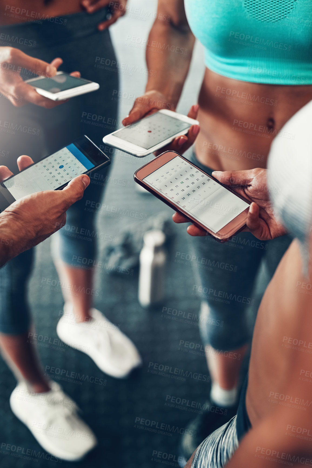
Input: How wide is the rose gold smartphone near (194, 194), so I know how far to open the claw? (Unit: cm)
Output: 6.2
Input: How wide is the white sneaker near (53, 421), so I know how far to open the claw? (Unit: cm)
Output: 10.0
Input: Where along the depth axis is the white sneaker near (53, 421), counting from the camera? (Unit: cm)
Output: 81.8
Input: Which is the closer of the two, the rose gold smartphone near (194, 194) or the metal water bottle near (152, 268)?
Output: rose gold smartphone
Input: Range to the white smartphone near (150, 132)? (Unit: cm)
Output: 66.1
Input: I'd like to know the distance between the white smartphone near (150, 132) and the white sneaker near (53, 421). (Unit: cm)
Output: 56.3
